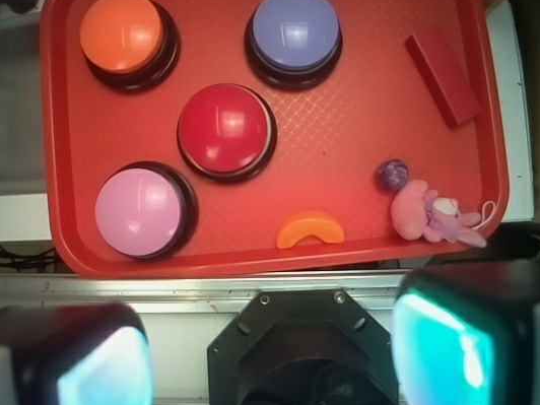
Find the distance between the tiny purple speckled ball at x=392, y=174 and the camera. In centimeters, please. ~27.8 centimeters
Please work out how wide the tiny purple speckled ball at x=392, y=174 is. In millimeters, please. ~26 millimeters
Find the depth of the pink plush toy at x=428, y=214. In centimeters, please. ~27.6 centimeters
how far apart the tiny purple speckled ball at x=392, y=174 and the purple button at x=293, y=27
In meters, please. ~0.145 meters
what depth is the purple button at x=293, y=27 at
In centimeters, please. ~26.9 centimeters
